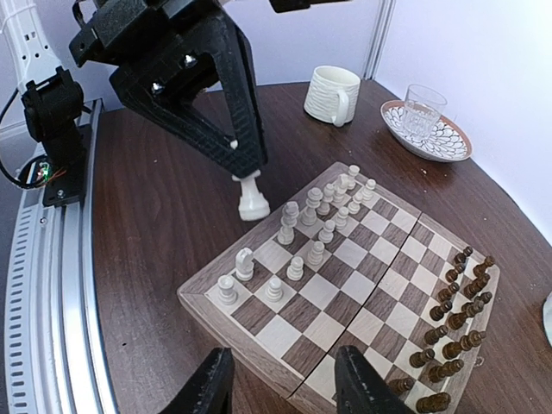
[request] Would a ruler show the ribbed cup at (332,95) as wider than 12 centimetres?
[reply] No
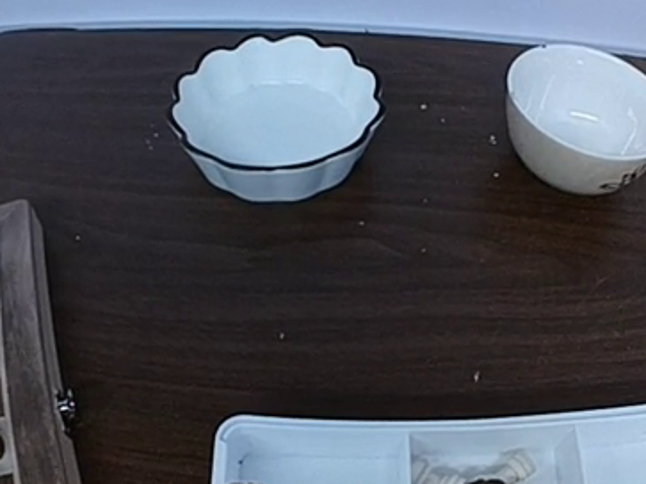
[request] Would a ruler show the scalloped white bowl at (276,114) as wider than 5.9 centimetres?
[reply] Yes
